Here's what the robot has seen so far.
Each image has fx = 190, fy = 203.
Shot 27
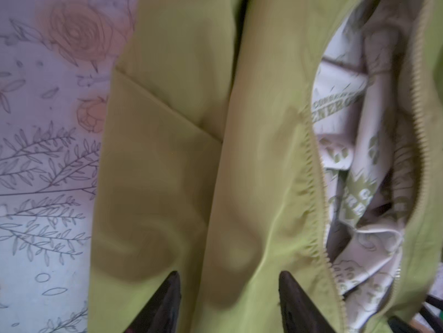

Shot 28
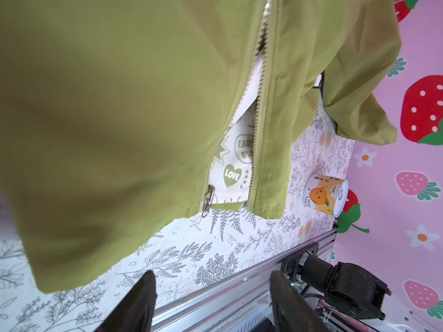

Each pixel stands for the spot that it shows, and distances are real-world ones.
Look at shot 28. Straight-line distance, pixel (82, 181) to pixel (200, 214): 13.1 cm.
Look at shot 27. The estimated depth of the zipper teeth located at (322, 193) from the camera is 12.5 cm.
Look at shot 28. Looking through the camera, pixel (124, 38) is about 8.8 cm away.
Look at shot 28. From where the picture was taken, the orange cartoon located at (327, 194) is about 36.3 cm away.
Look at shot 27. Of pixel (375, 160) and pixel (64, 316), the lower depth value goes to pixel (64, 316).
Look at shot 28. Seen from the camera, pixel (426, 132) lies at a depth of 54.5 cm.
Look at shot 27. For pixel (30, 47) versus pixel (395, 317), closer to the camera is pixel (30, 47).
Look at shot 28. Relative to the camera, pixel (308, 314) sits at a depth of 6.3 cm.
